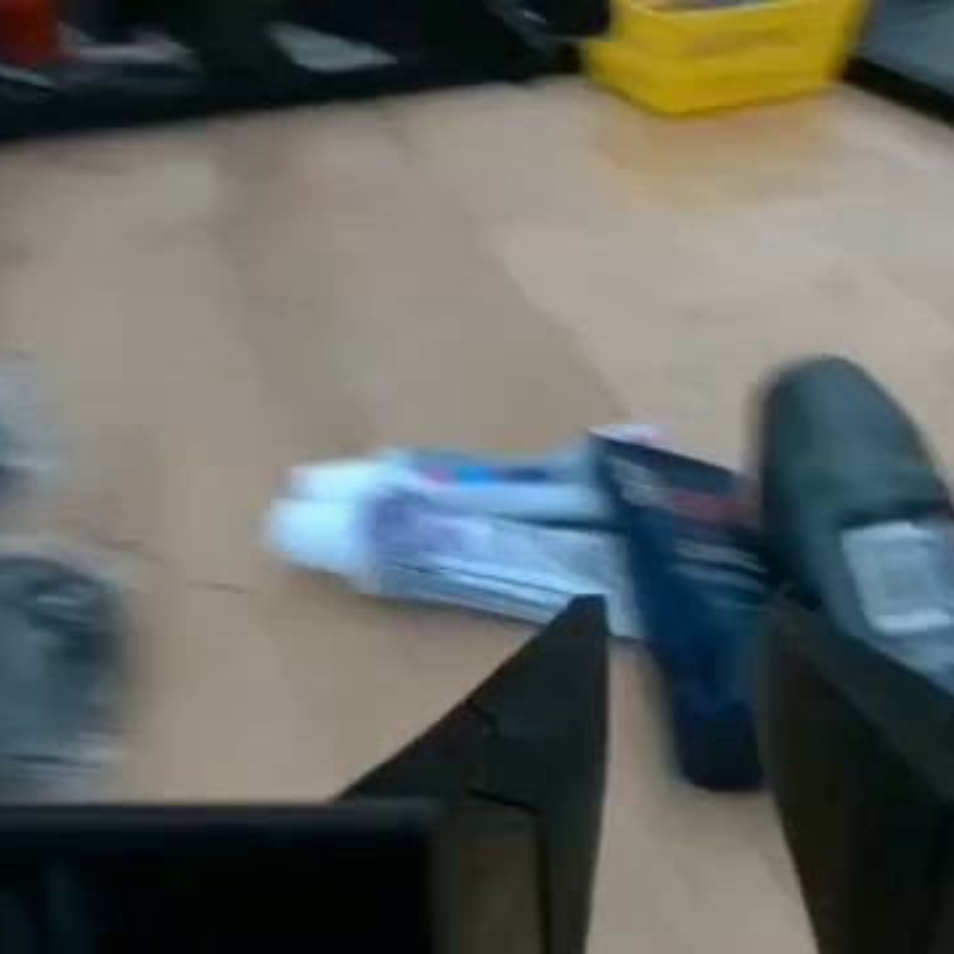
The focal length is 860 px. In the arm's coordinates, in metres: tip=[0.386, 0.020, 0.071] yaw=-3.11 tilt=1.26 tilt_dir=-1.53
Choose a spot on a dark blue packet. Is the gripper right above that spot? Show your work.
Dark blue packet: pixel (679, 499)
Going straight down, the gripper lands at: (663, 915)
Gap right in the picture ≈ 0.010 m
Gap up in the picture ≈ 0.094 m
Picture right, in the arm's axes = (cos(yaw), sin(yaw)) = (cos(-3.11), sin(-3.11)) = (-1.000, -0.032)
Picture up, in the arm's axes = (-sin(yaw), cos(yaw)) = (0.032, -1.000)
Move = gap right × picture right + gap up × picture up = 0.010 × (-1.000, -0.032) + 0.094 × (0.032, -1.000) = (-0.007, -0.094) m
Goal = tip + move = (0.386, 0.020) + (-0.007, -0.094) = (0.379, -0.074) m
Length of the move = √((-0.007)² + (-0.094)²) = 0.094 m
Lined up (within 0.02 m)? 0.094 ≥ 0.02, so no
